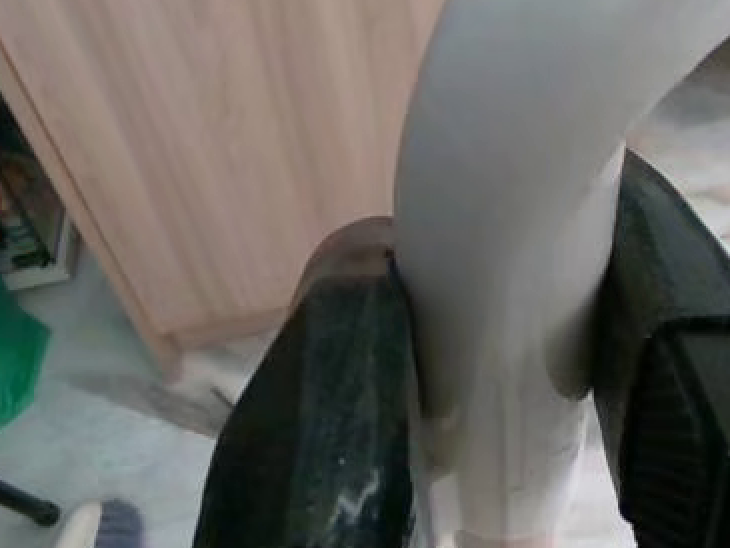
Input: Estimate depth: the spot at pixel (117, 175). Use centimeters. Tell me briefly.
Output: Along the camera's viewing axis, the spot at pixel (117, 175) is 76.8 cm out.
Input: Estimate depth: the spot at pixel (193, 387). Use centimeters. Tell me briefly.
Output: Along the camera's viewing axis, the spot at pixel (193, 387) is 97.8 cm out.
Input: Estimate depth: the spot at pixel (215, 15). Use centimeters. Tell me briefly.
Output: Along the camera's viewing axis, the spot at pixel (215, 15) is 66.0 cm out.
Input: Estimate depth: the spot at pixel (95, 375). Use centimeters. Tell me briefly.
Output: Along the camera's viewing axis, the spot at pixel (95, 375) is 101.0 cm out.
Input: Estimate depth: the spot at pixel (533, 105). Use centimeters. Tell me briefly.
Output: Along the camera's viewing axis, the spot at pixel (533, 105) is 6.4 cm out.
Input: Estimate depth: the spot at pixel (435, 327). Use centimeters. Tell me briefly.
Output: Along the camera's viewing axis, the spot at pixel (435, 327) is 7.5 cm out.
